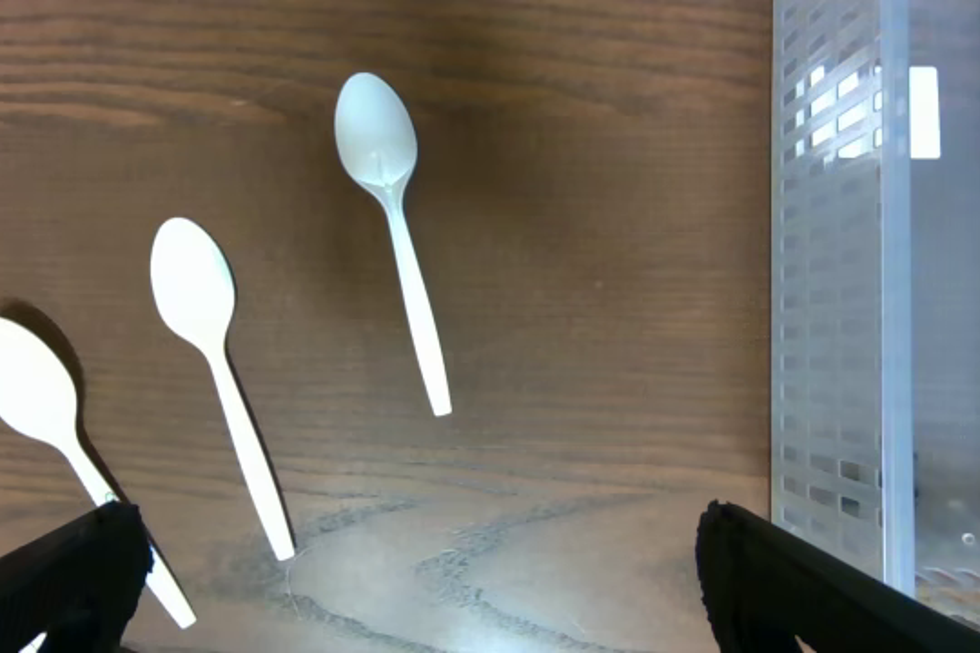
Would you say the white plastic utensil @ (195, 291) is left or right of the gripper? left
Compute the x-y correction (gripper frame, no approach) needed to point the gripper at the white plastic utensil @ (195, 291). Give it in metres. left by 0.104 and down by 0.035
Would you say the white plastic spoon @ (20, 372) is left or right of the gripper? left
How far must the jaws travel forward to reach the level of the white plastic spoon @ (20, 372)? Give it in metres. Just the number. 0.162
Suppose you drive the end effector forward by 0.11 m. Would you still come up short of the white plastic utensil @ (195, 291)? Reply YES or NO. YES.
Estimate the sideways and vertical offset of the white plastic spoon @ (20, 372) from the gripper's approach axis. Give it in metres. left by 0.182 and down by 0.065
